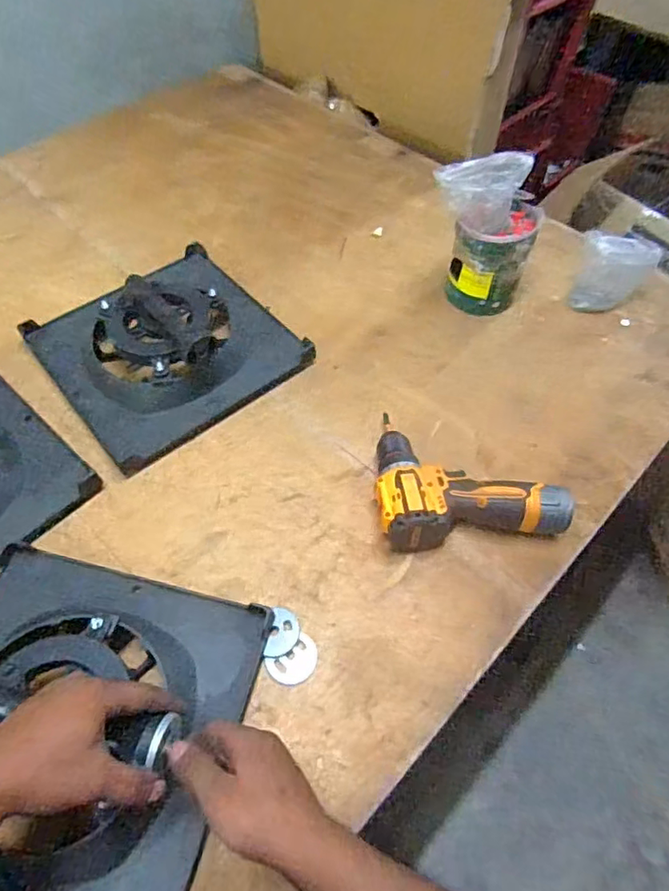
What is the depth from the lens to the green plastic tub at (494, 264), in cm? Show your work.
Edge pixels: (518, 199), (473, 316)
Physical span across the line of sight ≈ 17.6 cm
Span in pixels = √((518 - 473)² + (316 - 199)²) = 125 px
Focal length ≈ 560 px
Depth = focal length × physical span / span in pixels = 560 × 17.6 / 125 = 78.8 cm
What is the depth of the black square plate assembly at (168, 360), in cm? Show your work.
Edge pixels: (70, 406), (249, 295)
Physical span across the line of sight ≈ 27.8 cm
Span in pixels = √((249 - 70)² + (406 - 295)²) = 211 px
Depth = focal length × physical span / span in pixels = 560 × 27.8 / 211 = 73.8 cm
